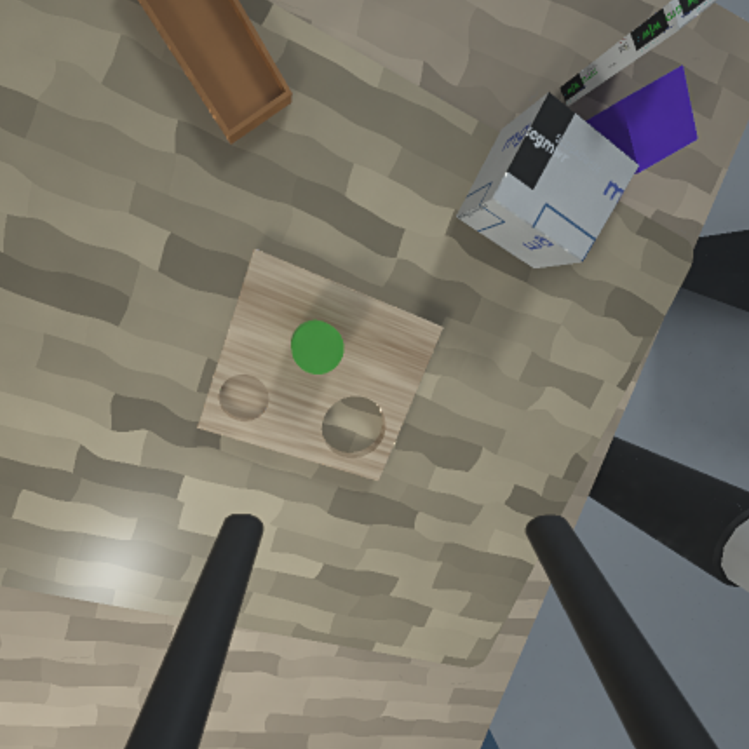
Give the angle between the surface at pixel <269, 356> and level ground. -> ~0°.
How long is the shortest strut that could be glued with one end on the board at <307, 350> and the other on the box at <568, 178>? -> ~0.068 metres.
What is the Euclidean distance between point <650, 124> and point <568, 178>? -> ~0.064 metres.
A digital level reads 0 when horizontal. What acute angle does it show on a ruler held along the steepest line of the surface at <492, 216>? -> ~90°.
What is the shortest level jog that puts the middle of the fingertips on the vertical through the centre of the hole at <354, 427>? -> ~0.025 metres.
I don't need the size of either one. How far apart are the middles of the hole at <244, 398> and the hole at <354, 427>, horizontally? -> ~0.079 metres.
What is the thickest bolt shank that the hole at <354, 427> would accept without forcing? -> ~0.047 metres.
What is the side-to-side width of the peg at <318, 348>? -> ~0.032 metres.
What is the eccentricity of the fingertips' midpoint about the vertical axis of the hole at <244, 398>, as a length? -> ~0.061 metres.
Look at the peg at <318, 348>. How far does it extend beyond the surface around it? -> ~0.024 metres.
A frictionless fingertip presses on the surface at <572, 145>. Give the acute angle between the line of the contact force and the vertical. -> ~0°.
